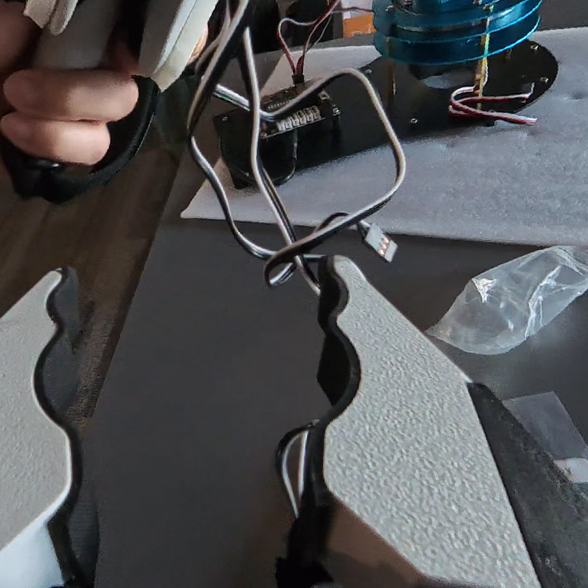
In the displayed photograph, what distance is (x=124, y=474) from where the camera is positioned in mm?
279

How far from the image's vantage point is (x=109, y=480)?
0.909 feet

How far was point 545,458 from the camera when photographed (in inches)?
3.36

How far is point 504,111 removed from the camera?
44.3cm

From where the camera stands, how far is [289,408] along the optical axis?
0.975 feet

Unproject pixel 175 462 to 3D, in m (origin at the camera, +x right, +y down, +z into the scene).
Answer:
(-0.069, 0.094, 0.281)

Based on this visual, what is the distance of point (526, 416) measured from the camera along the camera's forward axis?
28.0 centimetres

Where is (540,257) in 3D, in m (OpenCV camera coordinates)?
(0.128, -0.019, 0.315)

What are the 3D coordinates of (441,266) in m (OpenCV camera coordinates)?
(0.087, -0.016, 0.356)

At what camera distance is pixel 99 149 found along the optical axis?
200 millimetres

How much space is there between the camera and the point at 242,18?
11.5 centimetres

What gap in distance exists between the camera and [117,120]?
21.7cm
